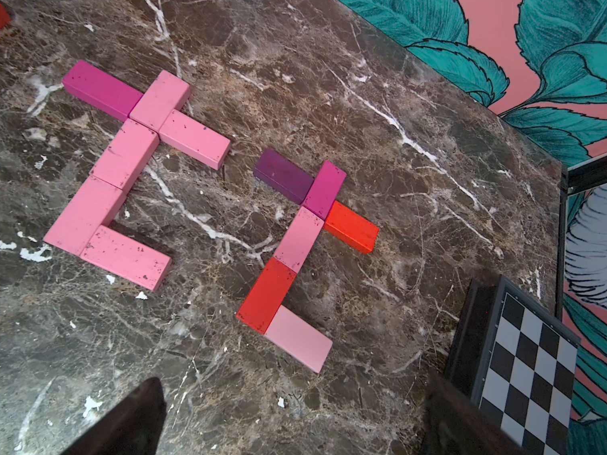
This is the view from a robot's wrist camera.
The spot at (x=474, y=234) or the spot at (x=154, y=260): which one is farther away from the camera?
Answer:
the spot at (x=474, y=234)
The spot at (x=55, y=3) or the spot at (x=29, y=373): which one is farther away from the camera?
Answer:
the spot at (x=55, y=3)
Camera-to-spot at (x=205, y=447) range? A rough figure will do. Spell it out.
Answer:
two hundred ten millimetres
